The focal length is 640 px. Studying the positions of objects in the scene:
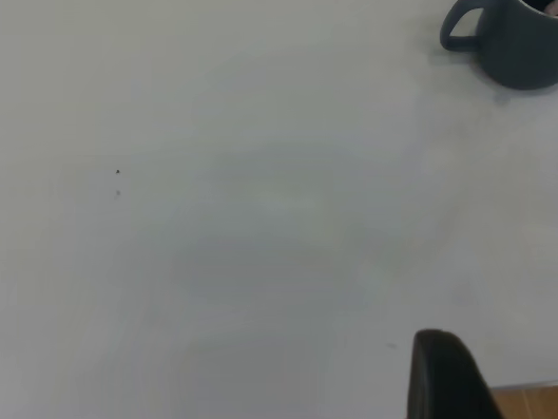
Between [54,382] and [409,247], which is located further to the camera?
[409,247]

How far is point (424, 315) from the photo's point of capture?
1.592 ft

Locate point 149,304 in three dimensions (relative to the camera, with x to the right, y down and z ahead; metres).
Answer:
(-0.099, 0.073, 0.493)

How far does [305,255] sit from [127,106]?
213 millimetres

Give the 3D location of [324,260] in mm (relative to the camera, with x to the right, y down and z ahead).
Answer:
(36, 40, 507)

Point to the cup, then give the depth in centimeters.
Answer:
[535,36], 52.5 centimeters

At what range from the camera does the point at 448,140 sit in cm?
55.4

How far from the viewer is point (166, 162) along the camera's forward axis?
0.550 m

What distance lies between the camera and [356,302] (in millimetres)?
491

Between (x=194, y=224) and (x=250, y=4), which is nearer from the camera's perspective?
(x=194, y=224)

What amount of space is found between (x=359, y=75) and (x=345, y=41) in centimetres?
4.0

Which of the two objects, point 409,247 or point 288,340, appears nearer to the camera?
point 288,340

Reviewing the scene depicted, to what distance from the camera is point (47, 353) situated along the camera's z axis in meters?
0.478

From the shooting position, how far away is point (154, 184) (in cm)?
54.0

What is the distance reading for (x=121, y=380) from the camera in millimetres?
467

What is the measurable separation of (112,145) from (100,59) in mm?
94

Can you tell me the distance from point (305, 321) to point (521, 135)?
247mm

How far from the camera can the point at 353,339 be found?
0.478 meters
